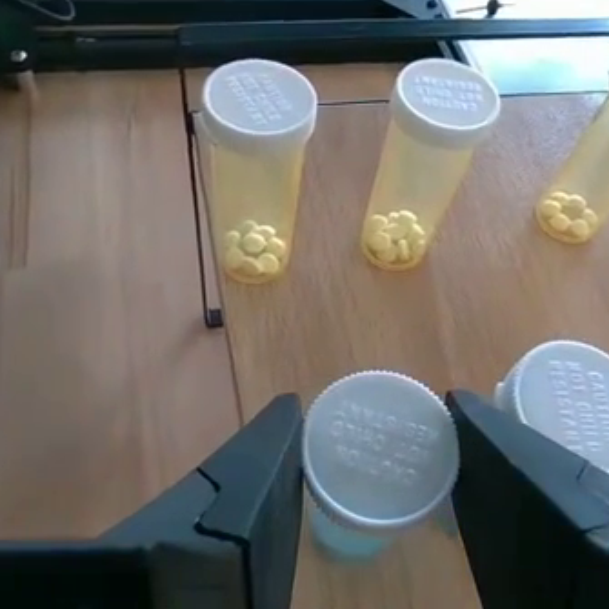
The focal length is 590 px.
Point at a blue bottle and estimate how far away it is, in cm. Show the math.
Position in the image: (380, 453)
Edge pixels: (367, 370), (392, 534)
Apparent size = √((392 - 367)² + (534 - 370)²) = 166 px
Physical size ≈ 2.7 cm
Depth = focal length × physical size / apparent size = 590 × 2.7 / 166 = 9.6 cm
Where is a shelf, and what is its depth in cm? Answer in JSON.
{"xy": [495, 315], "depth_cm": 18.4}
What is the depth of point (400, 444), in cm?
9.6
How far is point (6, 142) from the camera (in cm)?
37.9
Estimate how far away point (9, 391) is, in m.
0.30
